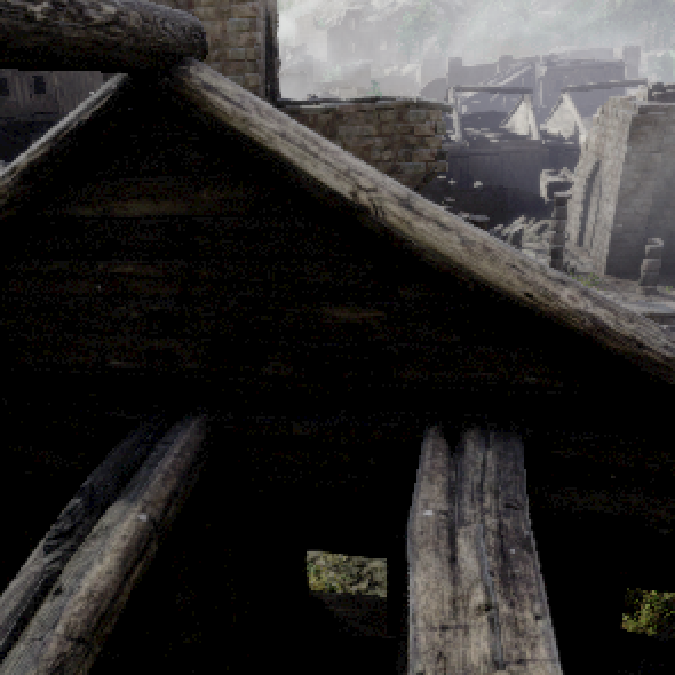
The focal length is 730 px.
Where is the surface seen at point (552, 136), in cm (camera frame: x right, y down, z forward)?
(1371, -1346, 5142)

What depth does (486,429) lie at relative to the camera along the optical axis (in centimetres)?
515

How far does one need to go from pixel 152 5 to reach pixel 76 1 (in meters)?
1.00

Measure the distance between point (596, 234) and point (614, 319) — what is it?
32004 mm

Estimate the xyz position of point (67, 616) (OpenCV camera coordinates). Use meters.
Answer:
(-1.35, 1.39, 3.50)

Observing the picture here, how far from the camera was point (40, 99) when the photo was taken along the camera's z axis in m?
34.3

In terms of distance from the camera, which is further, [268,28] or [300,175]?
[268,28]

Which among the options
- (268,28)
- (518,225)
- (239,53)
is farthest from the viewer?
(518,225)

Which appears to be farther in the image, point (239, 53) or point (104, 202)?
point (239, 53)

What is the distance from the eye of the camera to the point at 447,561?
12.6 feet

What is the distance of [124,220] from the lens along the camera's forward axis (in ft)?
16.9

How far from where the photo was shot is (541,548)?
569 cm

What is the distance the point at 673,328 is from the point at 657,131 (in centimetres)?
821

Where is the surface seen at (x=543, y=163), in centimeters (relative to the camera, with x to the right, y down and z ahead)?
(1210, -1075, 4743)

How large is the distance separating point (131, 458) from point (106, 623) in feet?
4.52

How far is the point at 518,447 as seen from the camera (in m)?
4.93

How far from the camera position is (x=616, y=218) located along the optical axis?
32.2 meters

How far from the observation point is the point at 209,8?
73.3 feet

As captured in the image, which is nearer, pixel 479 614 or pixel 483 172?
pixel 479 614

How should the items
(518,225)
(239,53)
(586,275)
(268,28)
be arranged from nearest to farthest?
(239,53) < (268,28) < (586,275) < (518,225)

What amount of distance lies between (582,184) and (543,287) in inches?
1351

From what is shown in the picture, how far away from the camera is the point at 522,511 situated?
4.26m

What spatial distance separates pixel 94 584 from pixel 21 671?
618 mm
